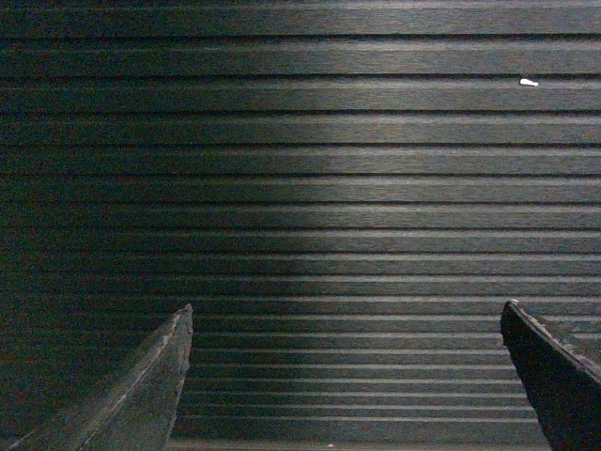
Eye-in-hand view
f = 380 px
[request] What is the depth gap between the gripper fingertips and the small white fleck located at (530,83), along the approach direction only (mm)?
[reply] 183 millimetres forward.
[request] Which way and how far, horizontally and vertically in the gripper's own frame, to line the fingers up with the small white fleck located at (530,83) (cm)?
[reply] Move the gripper 12.9 centimetres to the right and 3.2 centimetres up.
